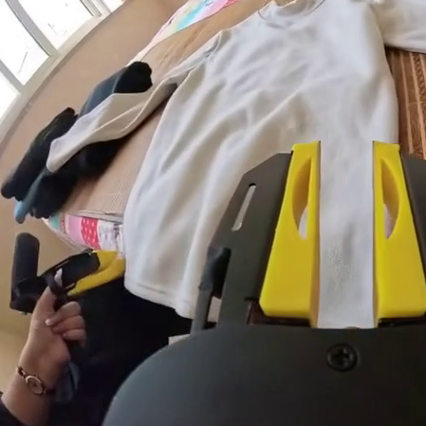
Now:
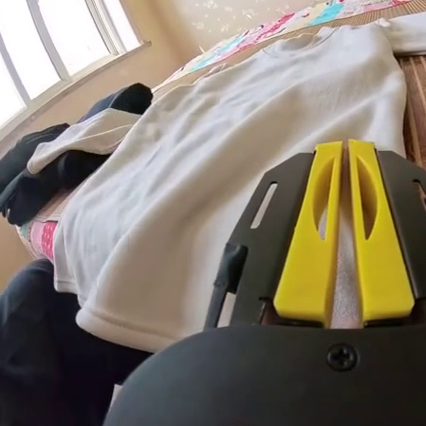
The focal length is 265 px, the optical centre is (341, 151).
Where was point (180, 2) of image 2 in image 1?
out of view
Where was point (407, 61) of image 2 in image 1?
[397, 57]
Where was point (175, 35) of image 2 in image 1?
out of view
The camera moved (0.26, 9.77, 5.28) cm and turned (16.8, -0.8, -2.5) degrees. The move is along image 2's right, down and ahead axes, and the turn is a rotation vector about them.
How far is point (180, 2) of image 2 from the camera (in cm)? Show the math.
In image 1: out of view, so can't triangulate
Depth by eye ≈ 168.1 cm
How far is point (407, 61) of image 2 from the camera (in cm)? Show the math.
In image 1: (397, 57)
Lens distortion: too large to triangulate
Depth by eye ≈ 33.0 cm
